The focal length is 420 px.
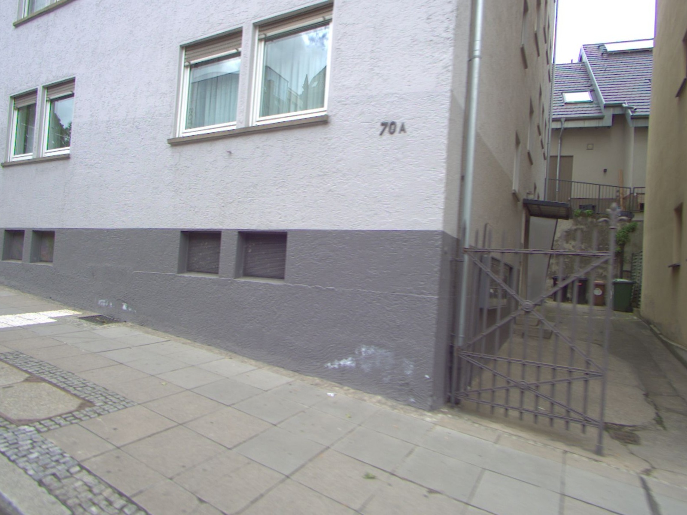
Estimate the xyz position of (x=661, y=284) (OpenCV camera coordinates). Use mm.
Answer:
(7523, 613, 10171)

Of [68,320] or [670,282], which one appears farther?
[670,282]

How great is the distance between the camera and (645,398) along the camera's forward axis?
5621mm

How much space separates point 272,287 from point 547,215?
28.9ft

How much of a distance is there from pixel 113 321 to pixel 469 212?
211 inches

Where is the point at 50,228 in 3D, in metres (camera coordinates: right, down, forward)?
(-5.19, -0.49, 7.42)

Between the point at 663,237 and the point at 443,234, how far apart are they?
9.01 meters

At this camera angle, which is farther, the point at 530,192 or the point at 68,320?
the point at 530,192

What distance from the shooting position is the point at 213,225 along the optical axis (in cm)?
554

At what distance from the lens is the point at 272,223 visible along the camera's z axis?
16.6 feet

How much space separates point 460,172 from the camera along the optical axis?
4.51m

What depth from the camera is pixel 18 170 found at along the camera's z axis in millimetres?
8118

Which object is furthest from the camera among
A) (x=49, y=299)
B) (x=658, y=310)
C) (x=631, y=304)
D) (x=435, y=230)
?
(x=631, y=304)

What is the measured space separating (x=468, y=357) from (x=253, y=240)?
9.50 ft

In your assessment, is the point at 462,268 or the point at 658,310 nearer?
the point at 462,268

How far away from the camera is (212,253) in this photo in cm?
566

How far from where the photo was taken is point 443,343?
166 inches

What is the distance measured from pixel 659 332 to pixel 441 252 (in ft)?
29.4

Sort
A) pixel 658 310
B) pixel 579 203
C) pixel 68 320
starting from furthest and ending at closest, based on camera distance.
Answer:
pixel 579 203 > pixel 658 310 > pixel 68 320

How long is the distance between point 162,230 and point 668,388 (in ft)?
24.8

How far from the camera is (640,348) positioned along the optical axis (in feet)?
29.2

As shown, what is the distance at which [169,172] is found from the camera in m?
6.02

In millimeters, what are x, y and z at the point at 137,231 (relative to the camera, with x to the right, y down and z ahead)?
(-3070, -378, 6257)
